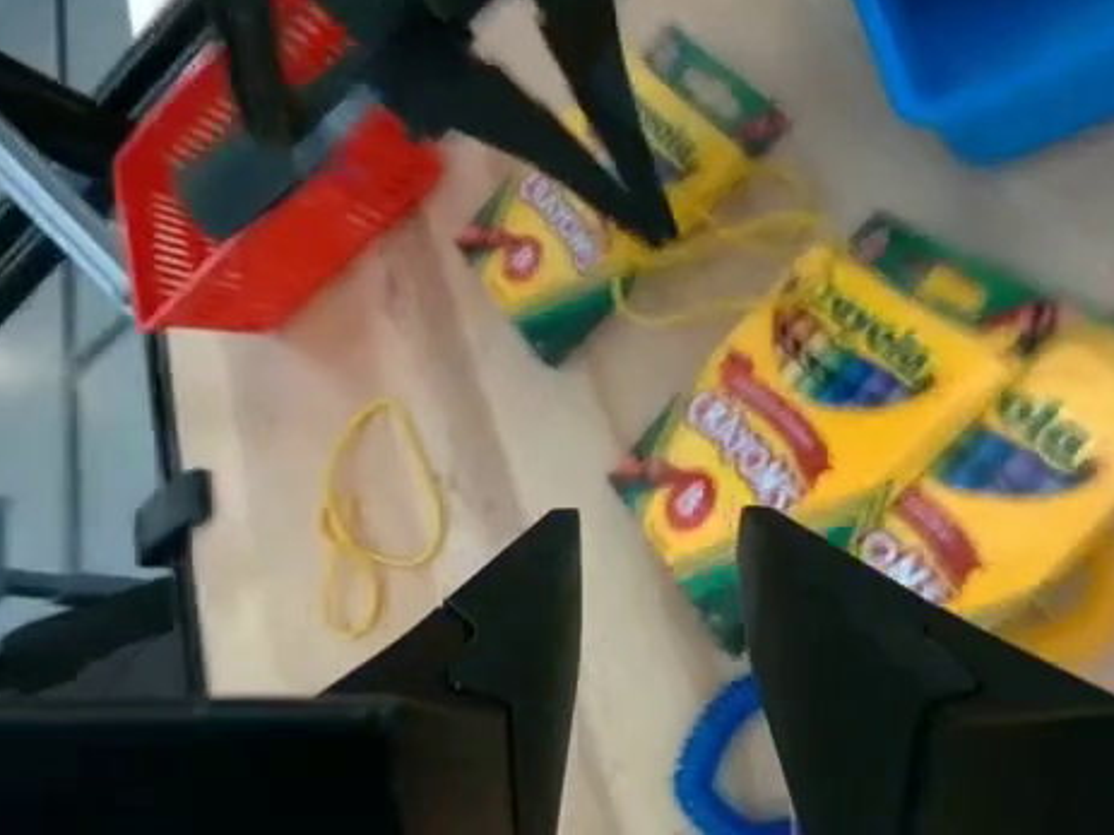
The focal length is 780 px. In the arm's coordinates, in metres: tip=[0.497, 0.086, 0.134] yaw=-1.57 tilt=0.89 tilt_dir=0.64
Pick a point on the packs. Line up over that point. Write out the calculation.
Packs: at (867, 427)
Going straight down, the gripper lands at: (897, 590)
Gap right in the image ~ 0.005 m, ignoring height (the point only appears left of the landing spot because of the viewpoint)
Gap up in the image ~ 0.037 m
Image right, in the arm's axes = (cos(yaw), sin(yaw)) = (cos(-1.57), sin(-1.57)) = (0.001, -1.000)
Image up, in the arm's axes = (-sin(yaw), cos(yaw)) = (1.000, 0.001)
Move = gap right * image right + gap up * image up = 0.005 * (0.001, -1.000) + 0.037 * (1.000, 0.001) = (0.037, -0.005) m
New position = tip + move = (0.497, 0.086) + (0.037, -0.005) = (0.534, 0.081) m
Distance to move = sqrt(0.037**2 + (-0.005)**2) = 0.037 m
Already lined up (within 0.02 m)? 0.037 >= 0.02, so no
